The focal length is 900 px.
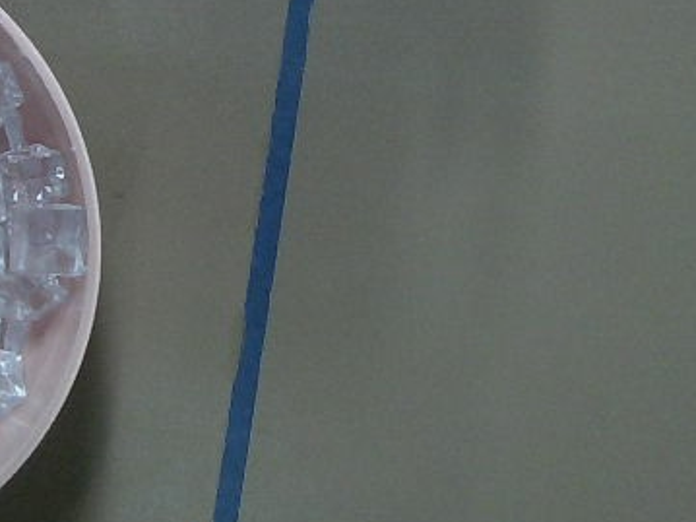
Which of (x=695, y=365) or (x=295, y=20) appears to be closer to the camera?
(x=295, y=20)

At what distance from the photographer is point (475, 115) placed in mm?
370

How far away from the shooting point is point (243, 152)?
360mm

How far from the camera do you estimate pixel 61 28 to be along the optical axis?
0.346 m

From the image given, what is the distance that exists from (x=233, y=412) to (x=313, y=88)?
13.7 cm

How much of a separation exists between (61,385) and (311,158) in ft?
0.479

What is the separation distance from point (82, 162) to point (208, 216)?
4.16 inches

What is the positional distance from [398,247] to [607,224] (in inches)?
3.40

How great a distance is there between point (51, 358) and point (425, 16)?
0.650 feet

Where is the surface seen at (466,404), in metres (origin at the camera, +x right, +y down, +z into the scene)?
(0.048, 0.059, 0.381)

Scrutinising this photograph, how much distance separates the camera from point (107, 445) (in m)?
0.365

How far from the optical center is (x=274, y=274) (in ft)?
1.203

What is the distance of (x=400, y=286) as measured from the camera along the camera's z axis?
0.373m

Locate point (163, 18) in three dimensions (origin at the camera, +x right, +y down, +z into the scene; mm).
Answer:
(-74, -98, 351)

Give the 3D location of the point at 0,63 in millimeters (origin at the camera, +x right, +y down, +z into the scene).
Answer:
(-118, -67, 293)

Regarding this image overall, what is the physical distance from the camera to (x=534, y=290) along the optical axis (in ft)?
1.247

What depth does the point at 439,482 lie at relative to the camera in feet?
1.256

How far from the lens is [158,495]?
0.369m

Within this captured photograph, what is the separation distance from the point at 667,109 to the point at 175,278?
21.2cm

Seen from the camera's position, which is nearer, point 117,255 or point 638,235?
point 117,255
